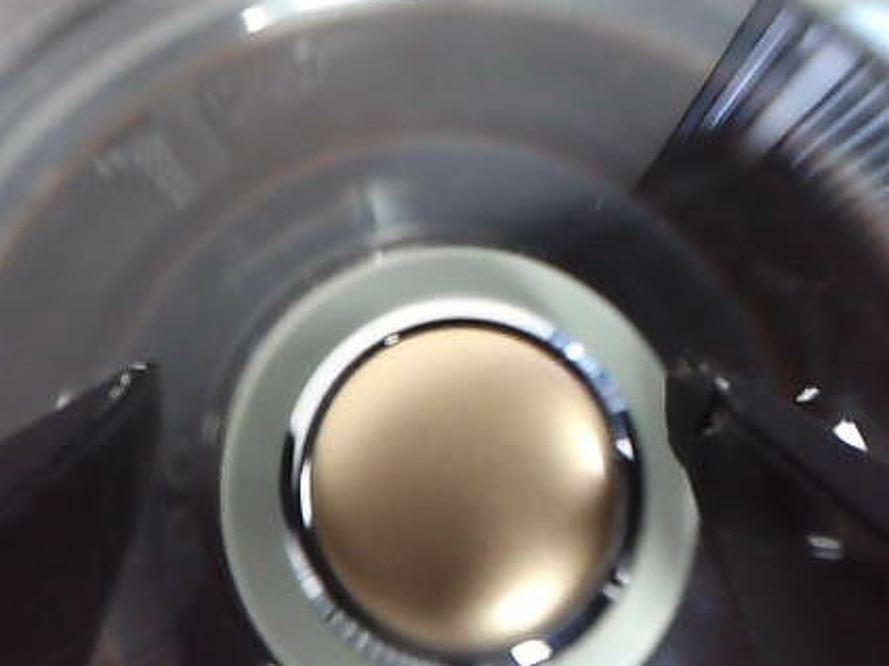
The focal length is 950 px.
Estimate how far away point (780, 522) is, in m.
0.101
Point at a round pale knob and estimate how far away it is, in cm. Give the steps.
Pixel: (465, 492)
Edge pixels: (426, 333), (501, 648)
Span in pixels = √((501 - 426)² + (648 - 333)²) = 324 px
Physical span ≈ 3.8 cm
Distance = focal length · physical span / span in pixels = 950 · 3.8 / 324 = 11.1 cm
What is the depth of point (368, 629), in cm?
11.8
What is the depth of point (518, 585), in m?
0.115
